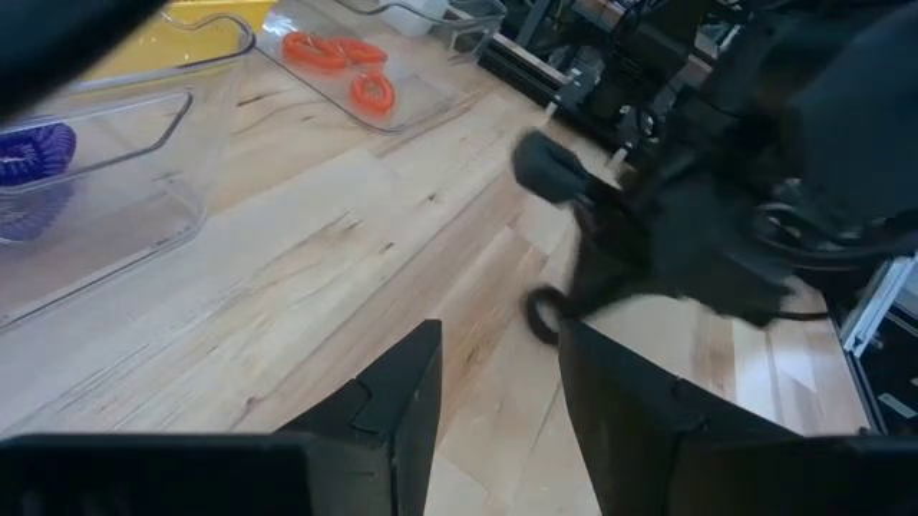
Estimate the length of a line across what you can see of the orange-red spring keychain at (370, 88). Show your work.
Physical size ~ 4.3 cm
Endpoints: (353, 80), (394, 101)
Size in the image = sqrt((394 - 353)**2 + (101 - 80)**2) = 46 px
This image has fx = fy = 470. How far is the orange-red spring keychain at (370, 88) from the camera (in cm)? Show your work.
Distance = focal length * physical size / size in the image = 470 * 4.3 / 46 = 43.9 cm
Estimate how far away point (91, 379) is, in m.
0.186
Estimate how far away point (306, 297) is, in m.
0.258
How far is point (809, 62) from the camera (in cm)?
17.0
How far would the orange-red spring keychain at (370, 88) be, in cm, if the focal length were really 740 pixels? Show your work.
Distance = focal length * physical size / size in the image = 740 * 4.3 / 46 = 69.2 cm
